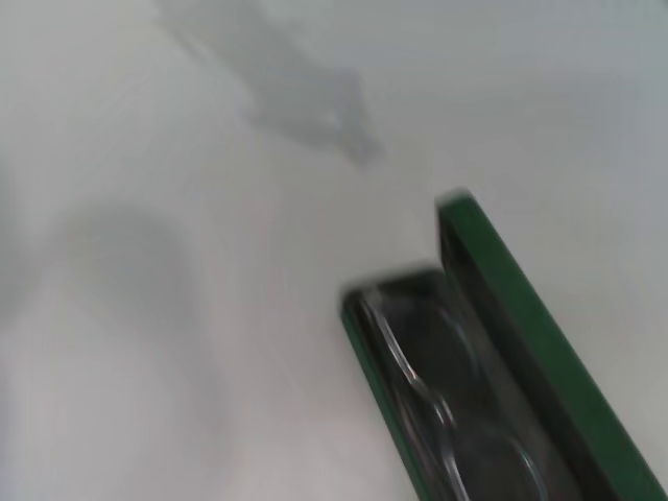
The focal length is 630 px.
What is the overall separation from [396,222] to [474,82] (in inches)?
6.21

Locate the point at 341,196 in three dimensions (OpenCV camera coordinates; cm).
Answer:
(0.0, -3.6, 40.9)

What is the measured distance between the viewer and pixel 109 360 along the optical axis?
0.33 m

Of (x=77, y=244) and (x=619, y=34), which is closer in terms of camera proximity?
(x=77, y=244)

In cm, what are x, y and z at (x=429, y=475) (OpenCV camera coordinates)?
(4.1, 10.5, 29.9)

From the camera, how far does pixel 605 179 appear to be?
1.459ft

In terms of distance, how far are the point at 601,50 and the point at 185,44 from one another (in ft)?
1.12

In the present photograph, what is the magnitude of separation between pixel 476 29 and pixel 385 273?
26.7 centimetres

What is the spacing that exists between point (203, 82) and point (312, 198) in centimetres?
13.0

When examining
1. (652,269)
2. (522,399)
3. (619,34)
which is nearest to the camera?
(522,399)

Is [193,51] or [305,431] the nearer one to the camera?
[305,431]

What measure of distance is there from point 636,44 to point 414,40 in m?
0.20

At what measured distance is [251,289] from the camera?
0.36 meters

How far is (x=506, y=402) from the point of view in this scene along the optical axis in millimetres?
318

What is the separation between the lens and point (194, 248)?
0.38m

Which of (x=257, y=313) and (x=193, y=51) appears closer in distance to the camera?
(x=257, y=313)

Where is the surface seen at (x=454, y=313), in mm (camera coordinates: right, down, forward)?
(63, 34, 348)

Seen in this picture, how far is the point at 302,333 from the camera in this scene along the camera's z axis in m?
0.35

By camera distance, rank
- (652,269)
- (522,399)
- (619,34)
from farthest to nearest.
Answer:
(619,34) → (652,269) → (522,399)

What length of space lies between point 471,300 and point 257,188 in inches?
6.15

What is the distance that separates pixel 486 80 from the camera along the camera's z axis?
49.3 centimetres

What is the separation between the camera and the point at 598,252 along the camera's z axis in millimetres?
405

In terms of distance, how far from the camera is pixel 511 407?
317 millimetres
